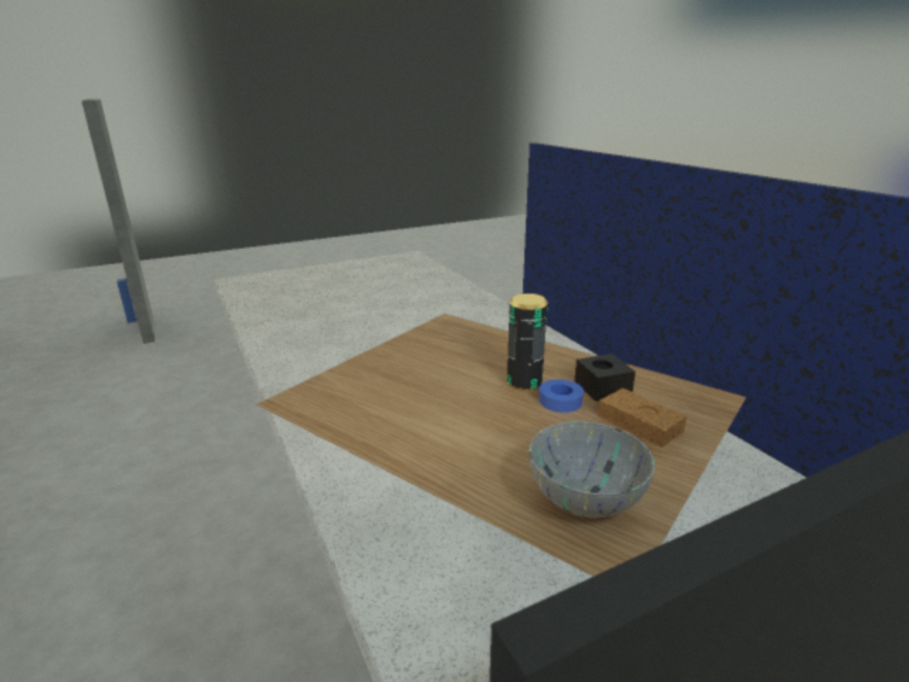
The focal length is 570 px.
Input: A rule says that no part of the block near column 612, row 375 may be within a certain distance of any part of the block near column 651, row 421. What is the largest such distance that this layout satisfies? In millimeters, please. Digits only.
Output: 15
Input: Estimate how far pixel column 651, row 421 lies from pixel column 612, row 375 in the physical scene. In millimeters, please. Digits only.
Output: 101
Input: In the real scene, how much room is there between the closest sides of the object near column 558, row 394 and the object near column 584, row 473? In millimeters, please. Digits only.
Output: 117
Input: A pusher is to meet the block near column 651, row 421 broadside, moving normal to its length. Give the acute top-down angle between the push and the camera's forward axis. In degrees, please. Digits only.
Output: 50
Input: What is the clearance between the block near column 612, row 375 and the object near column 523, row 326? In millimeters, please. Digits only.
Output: 49
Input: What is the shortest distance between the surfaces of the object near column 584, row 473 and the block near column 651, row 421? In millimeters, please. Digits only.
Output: 88
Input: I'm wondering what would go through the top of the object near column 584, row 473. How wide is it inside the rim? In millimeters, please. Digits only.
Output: 123
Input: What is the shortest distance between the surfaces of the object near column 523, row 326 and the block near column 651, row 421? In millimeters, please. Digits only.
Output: 102
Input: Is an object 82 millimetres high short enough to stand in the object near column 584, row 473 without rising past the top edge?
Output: No.
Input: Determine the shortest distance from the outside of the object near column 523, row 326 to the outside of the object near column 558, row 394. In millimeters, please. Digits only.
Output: 13
